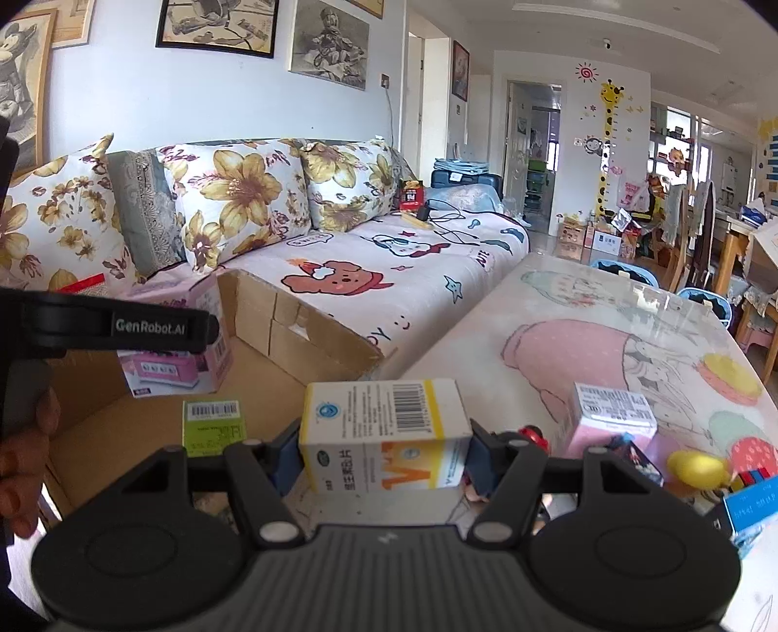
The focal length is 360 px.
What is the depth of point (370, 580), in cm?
4.5
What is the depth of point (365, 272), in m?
0.94
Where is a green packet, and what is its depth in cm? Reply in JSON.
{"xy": [214, 426], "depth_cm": 21.9}
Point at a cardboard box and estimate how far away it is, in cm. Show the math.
Location: (403, 433)
Opposite edges: (300, 440), (472, 432)
Size in the image = sqrt((472 - 300)^2 + (440 - 432)^2) = 172 px
Physical size: about 5.4 cm
Depth = focal length * physical size / size in the image = 360 * 5.4 / 172 = 11.3 cm
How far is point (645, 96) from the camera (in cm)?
236.3
